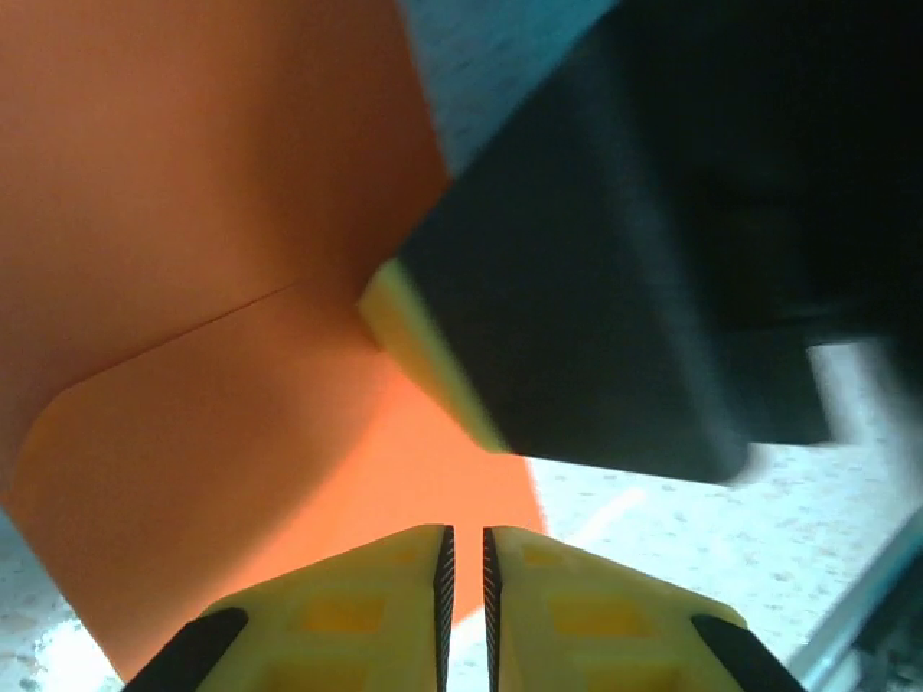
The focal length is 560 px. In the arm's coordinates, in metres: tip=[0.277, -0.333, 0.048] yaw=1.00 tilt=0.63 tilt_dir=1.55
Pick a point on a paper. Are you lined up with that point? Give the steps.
Paper: pixel (217, 289)
Where the gripper would land if lowered vertically: (383, 478)
Gap right in the image: about -0.031 m
Gap up in the image: about 0.043 m
Image right, in the arm's axes = (cos(yaw), sin(yaw)) = (cos(1.00), sin(1.00)) = (0.540, 0.841)
Image up, in the arm's axes = (-sin(yaw), cos(yaw)) = (-0.841, 0.540)
Move = gap right * image right + gap up * image up = -0.031 * (0.540, 0.841) + 0.043 * (-0.841, 0.540) = (-0.053, -0.003) m
Goal = tip + move = (0.277, -0.333) + (-0.053, -0.003) = (0.224, -0.336) m
Distance to move = sqrt((-0.053)^2 + (-0.003)^2) = 0.053 m
Lined up (within 0.02 m)? 0.053 >= 0.02, so no
